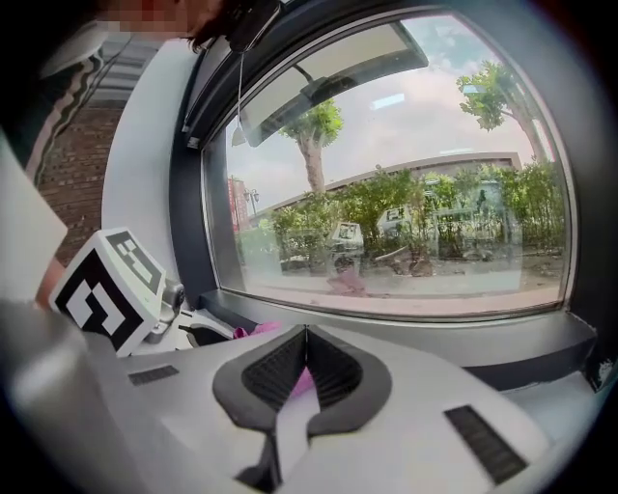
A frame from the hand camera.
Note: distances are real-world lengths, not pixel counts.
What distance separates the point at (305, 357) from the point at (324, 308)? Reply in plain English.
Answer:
The point at (305, 357) and the point at (324, 308) are 0.162 m apart.
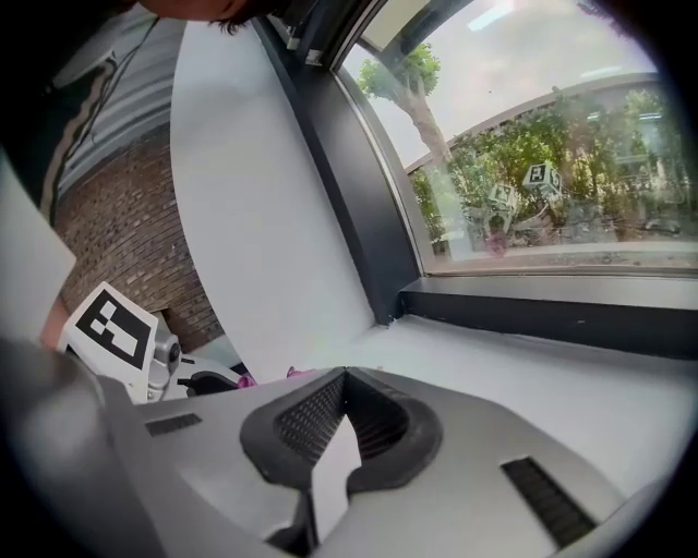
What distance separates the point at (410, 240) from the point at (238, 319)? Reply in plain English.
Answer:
The point at (410, 240) and the point at (238, 319) are 0.347 m apart.
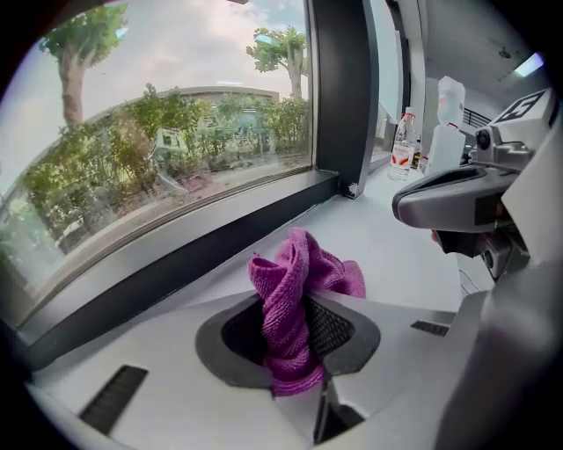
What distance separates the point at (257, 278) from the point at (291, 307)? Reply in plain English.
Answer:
The point at (257, 278) and the point at (291, 307) are 0.029 m apart.
